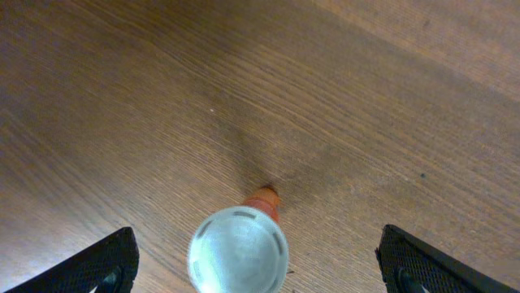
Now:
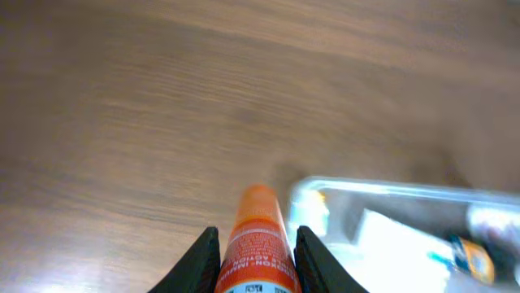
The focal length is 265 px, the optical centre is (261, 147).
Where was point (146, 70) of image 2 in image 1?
[278, 79]
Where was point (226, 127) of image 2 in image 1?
[369, 202]
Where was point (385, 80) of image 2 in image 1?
out of view
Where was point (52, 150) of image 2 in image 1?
[121, 151]
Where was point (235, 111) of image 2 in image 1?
[391, 182]
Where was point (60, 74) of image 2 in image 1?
[166, 53]
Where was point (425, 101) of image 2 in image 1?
out of view
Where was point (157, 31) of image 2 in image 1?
[310, 28]
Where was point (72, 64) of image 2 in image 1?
[184, 44]
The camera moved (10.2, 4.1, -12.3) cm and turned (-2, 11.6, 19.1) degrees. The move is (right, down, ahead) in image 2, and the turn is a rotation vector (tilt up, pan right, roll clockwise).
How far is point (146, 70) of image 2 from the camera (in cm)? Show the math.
In image 1: (278, 79)
Lens distortion: small
With the camera's turn undone = (278, 79) rotated by (2, -11.6, -19.1) degrees = (199, 75)
Parallax in x = 199 - 146 = 53 px
Pixels from centre = 199 - 261 = -62 px
Depth = (focal length * move right - pixels from centre * move ahead) / parallax = (265 * 10.2 - (-62) * (-12.3)) / 53 = (2703 - 762.6) / 53 = 1940.4 / 53 = 36.6 cm
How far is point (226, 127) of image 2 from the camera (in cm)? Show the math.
In image 1: (369, 202)
Lens distortion: small
With the camera's turn undone = (369, 202) rotated by (2, -11.6, -19.1) degrees = (321, 162)
Parallax in x = 321 - 226 = 95 px
Pixels from centre = 321 - 261 = 60 px
Depth = (focal length * move right - pixels from centre * move ahead) / parallax = (265 * 10.2 - 60 * (-12.3)) / 95 = (2703 - (-738)) / 95 = 3441 / 95 = 36.2 cm
